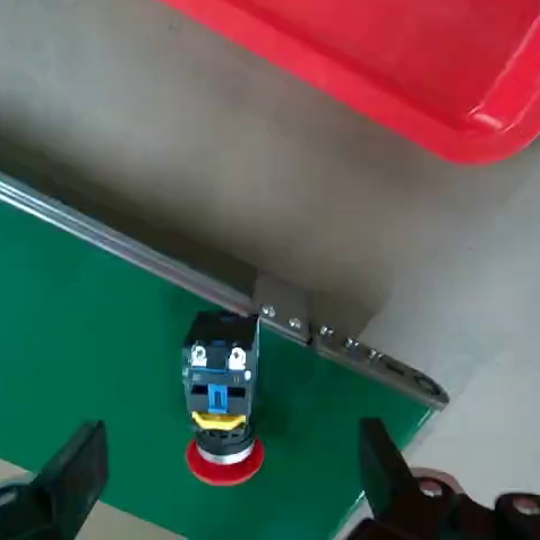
Along the hand's own axes, what displacement gets it to the red tray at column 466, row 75?
Answer: 4.6 inches to the right / 5.8 inches up / 3.7 inches forward
